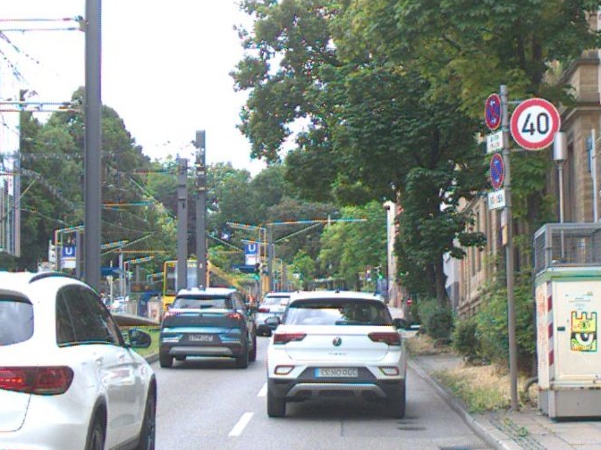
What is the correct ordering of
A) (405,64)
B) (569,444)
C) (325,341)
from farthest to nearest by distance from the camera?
1. (405,64)
2. (325,341)
3. (569,444)

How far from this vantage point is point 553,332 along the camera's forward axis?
15.6 m

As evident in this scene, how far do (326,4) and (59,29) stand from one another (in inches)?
524

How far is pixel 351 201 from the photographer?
44.5 m

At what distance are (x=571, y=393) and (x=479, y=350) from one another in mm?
9230

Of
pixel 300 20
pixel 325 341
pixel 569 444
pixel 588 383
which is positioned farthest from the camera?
pixel 300 20

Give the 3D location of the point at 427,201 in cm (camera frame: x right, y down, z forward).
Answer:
(295, -53, 3348)

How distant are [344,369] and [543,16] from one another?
471 cm

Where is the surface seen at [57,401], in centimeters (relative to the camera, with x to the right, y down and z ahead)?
(-142, 99, 849)

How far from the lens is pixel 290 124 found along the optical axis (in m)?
38.6

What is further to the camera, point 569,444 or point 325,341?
point 325,341

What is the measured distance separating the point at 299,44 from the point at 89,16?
10.9m

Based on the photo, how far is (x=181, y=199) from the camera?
55771mm

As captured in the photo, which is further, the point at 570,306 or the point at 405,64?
the point at 405,64

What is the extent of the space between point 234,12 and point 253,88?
2.35 m

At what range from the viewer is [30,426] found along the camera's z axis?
27.1 feet

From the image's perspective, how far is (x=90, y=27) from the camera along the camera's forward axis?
96.2ft

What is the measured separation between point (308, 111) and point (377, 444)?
76.5ft

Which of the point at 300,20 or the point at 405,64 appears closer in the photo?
the point at 405,64

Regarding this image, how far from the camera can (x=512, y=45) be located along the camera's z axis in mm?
18950

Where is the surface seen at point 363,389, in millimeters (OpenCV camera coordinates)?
(758, 1880, 17226)

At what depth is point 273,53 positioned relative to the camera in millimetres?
39310

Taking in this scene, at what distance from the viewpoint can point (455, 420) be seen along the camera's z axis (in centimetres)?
1858
